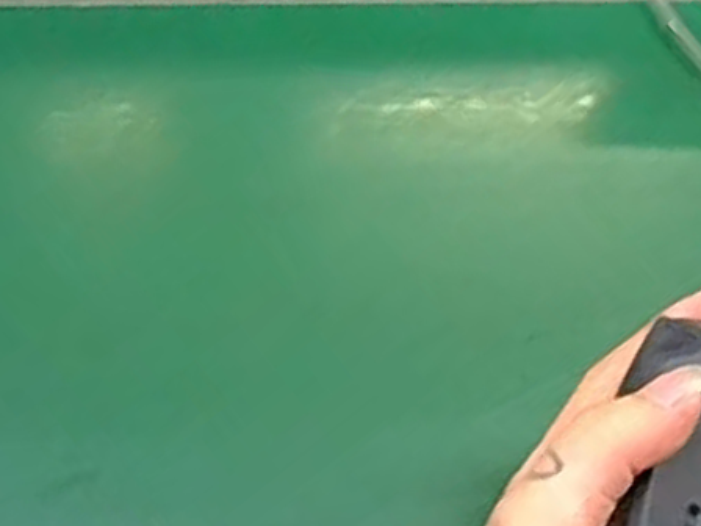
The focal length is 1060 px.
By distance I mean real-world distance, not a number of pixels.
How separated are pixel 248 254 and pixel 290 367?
0.050 metres

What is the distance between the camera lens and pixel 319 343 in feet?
1.381

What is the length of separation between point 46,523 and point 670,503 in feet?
0.687

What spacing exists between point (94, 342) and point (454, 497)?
0.480 feet

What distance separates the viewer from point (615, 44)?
1.705ft

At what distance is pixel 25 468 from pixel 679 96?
33.7cm

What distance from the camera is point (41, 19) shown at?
0.492 meters

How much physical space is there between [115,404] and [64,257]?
2.55 inches

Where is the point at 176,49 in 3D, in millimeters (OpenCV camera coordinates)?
(-82, -100, 487)

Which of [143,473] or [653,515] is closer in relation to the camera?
[653,515]

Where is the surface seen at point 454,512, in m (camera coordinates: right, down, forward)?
(0.038, 0.091, 0.400)

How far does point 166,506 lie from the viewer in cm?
38.2

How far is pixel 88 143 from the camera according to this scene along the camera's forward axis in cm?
45.2

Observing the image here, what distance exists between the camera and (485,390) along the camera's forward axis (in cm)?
42.0

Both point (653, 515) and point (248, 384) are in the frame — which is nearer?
point (653, 515)

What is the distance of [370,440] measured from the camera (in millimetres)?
408

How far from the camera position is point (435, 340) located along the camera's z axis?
0.426 metres

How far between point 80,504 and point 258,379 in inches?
3.11

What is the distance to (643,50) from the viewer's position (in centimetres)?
52.2

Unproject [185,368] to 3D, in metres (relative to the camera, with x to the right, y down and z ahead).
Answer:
(-0.063, 0.040, 0.408)
